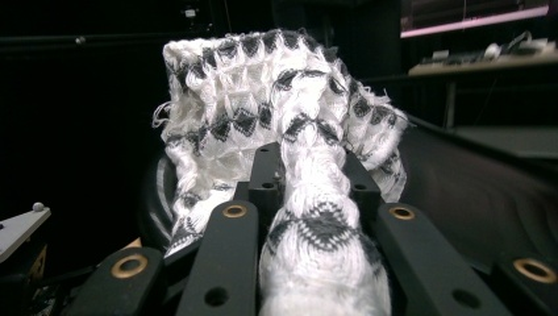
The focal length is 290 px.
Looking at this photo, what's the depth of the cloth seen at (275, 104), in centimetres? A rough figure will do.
Somewhere near 12cm.

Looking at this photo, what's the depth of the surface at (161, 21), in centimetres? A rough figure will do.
Somewhere near 134cm.

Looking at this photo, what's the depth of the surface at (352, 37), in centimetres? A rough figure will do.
Somewhere near 180cm.

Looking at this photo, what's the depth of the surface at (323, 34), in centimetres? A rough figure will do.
Somewhere near 189cm.

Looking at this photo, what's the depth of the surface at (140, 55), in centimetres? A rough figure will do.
Somewhere near 122cm.

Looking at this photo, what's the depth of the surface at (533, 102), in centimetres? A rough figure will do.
Somewhere near 139cm.

